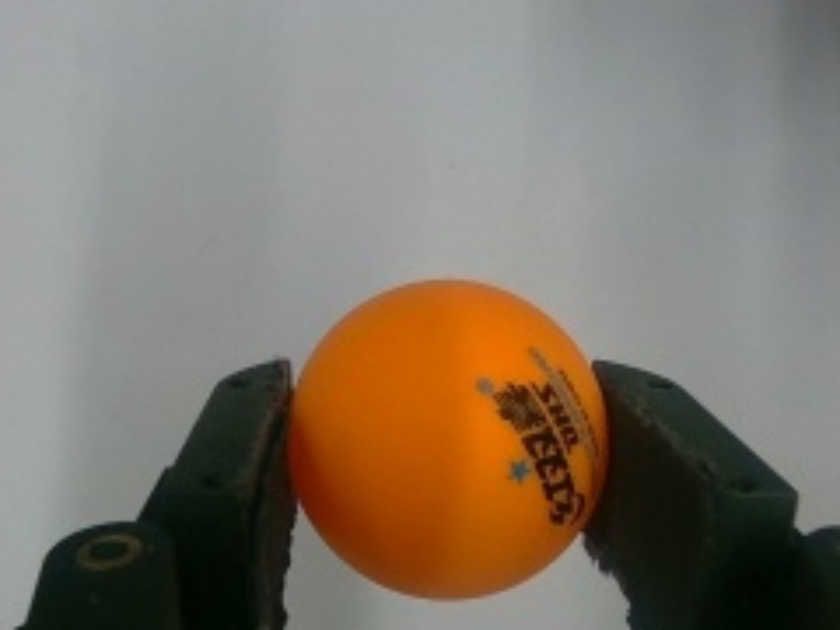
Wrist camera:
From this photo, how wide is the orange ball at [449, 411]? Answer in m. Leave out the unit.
0.03
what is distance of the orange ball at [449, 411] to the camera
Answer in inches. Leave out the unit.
3
